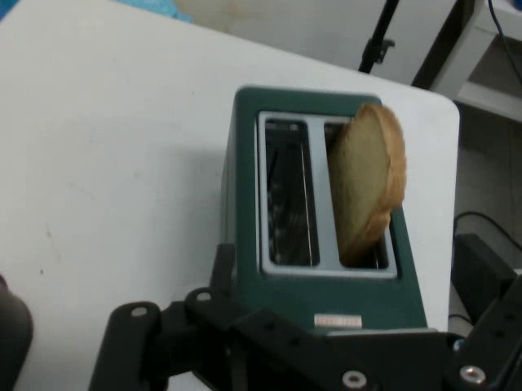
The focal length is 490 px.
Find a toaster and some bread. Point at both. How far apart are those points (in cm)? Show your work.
Toaster: pixel (245, 204), depth: about 35.5 cm
Bread: pixel (368, 191), depth: about 35.3 cm
Gap in the image plane: about 8.8 cm
Depth gap = 35.5 - 35.3 = 0.2 cm
Straight-line distance = sqrt(gap in the image plane^2 + depth gap^2) = sqrt(8.8^2 + 0.2^2) = 8.8 cm
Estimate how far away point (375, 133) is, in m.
0.35
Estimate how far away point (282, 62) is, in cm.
67.6
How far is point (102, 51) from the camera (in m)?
0.64
